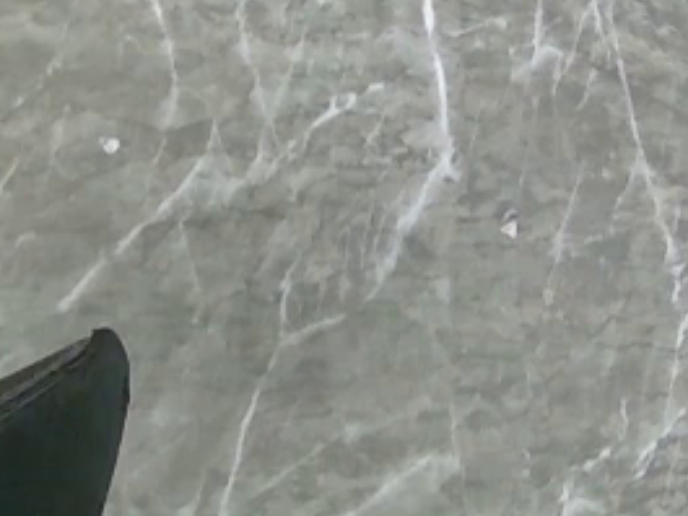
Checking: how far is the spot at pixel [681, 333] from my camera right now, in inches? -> about 19.0 inches
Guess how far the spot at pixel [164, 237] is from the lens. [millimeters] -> about 400 millimeters
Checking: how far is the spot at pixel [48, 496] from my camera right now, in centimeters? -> about 12.7 centimeters
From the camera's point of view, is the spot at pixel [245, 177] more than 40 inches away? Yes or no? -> no
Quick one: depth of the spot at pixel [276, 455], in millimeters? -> about 395 millimeters
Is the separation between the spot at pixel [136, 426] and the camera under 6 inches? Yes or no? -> no
